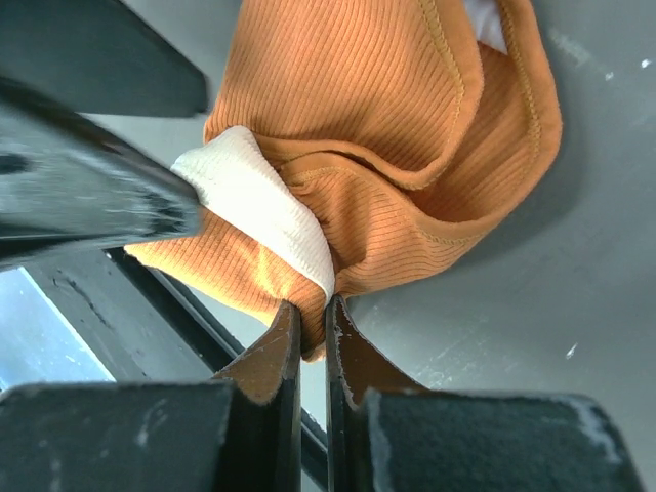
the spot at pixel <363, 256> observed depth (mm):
129
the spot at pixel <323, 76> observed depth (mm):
120
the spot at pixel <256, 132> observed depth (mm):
138
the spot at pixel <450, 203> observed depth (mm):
110
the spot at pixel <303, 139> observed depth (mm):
131
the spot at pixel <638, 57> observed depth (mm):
87
